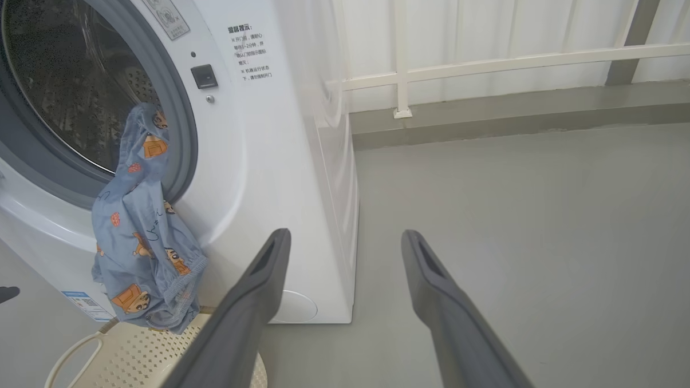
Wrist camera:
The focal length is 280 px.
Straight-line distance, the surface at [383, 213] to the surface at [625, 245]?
Just about 53.1 cm.
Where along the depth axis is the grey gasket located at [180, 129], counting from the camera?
The grey gasket located at [180, 129] sits about 32.5 cm away.
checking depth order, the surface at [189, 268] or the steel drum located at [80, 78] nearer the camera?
It's the surface at [189, 268].
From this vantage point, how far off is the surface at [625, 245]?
The depth is 57.5 cm.
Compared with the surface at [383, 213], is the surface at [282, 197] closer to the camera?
Yes
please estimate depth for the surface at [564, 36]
That's 102.0 cm.
